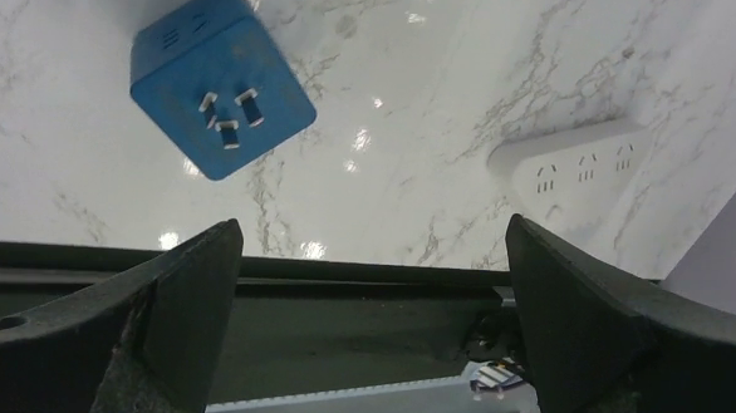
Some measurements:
<question>So is the white power strip at pixel (568, 176) left of the fingers, or right of them?</question>
<answer>right</answer>
<question>Are my fingertips within 20 centimeters of the blue cube socket? (yes/no)</question>
<answer>yes</answer>
<question>How deep is the white power strip at pixel (568, 176) relative to the fingertips, in the gripper's pointing direction? [cm] No need to be exact.</question>
<answer>16 centimeters</answer>
